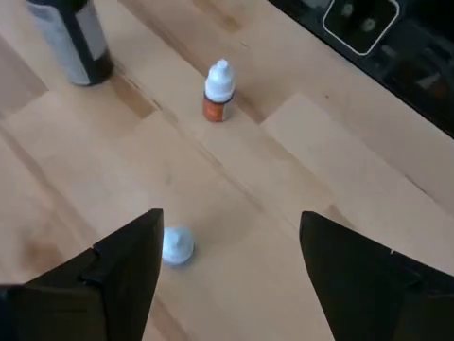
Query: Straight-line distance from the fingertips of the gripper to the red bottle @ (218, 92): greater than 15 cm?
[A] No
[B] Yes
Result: [A] No
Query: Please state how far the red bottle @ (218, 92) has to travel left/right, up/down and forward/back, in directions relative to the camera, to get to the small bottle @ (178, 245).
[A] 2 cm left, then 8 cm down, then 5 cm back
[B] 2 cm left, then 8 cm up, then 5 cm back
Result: [A] 2 cm left, then 8 cm down, then 5 cm back
